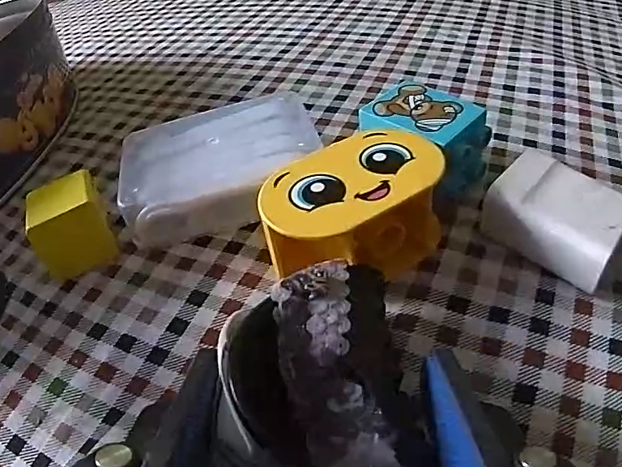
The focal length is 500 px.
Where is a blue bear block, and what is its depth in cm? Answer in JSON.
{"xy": [453, 122], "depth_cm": 17.0}
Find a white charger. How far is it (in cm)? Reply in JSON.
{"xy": [543, 210], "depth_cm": 14.9}
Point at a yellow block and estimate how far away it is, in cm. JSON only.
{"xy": [66, 220], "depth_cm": 16.1}
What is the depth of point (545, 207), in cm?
14.9
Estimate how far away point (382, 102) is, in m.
0.18
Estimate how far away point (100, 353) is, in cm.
15.0
